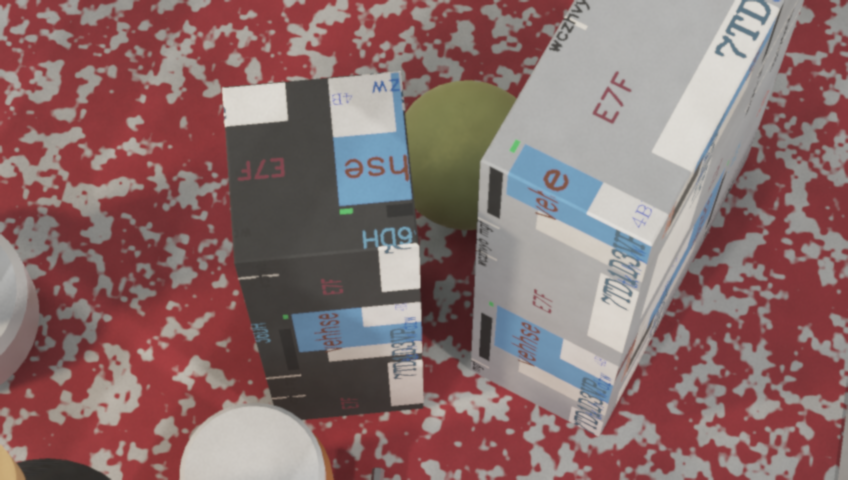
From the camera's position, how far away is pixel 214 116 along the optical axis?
0.93m

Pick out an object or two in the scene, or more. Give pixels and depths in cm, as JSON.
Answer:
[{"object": "box", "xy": [327, 241], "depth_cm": 69.3}]

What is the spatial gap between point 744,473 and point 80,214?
1.056 feet

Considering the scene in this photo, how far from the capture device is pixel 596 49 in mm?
682

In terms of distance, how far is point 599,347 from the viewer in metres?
0.77

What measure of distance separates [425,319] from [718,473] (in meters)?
0.15

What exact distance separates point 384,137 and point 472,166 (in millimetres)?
153

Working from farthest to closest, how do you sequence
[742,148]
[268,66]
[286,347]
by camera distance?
[268,66] > [742,148] > [286,347]

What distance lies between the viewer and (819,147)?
92.5 centimetres

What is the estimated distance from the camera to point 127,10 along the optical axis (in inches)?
37.55

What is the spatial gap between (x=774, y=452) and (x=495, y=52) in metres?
0.23

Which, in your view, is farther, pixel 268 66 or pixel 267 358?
pixel 268 66

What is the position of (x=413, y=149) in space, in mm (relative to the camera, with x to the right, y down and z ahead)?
(-5, -39, 866)

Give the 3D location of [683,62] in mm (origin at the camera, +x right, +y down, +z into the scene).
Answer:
(89, -61, 680)

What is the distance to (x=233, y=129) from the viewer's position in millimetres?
709

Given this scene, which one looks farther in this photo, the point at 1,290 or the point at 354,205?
the point at 1,290

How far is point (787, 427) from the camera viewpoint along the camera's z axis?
877 millimetres

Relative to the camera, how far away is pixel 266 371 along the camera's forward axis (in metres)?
0.81
